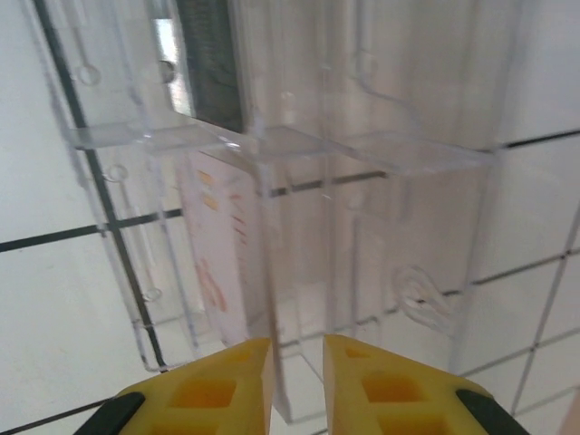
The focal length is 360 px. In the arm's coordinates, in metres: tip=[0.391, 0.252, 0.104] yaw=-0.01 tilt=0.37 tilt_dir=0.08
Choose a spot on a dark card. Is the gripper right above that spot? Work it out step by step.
Dark card: pixel (210, 63)
Where the gripper would land: (226, 221)
Gap right in the image ≈ -0.011 m
Gap up in the image ≈ 0.069 m
Image right, in the arm's axes = (cos(yaw), sin(yaw)) = (cos(-0.01), sin(-0.01)) = (1.000, -0.010)
Image up, in the arm's axes = (-sin(yaw), cos(yaw)) = (0.010, 1.000)
Move = gap right * image right + gap up * image up = -0.011 * (1.000, -0.010) + 0.069 * (0.010, 1.000) = (-0.010, 0.069) m
Target = tip + move = (0.391, 0.252) + (-0.010, 0.069) = (0.381, 0.321) m
Length of the move = sqrt((-0.010)^2 + 0.069^2) = 0.070 m
Lined up (within 0.02 m)? 0.070 >= 0.02, so no
